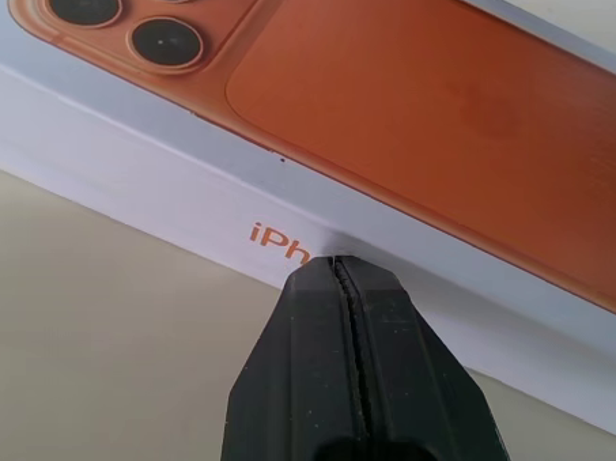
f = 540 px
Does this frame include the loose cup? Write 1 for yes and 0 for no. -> 0
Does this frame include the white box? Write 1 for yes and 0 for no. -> 1
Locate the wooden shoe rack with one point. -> I can't spot any wooden shoe rack.
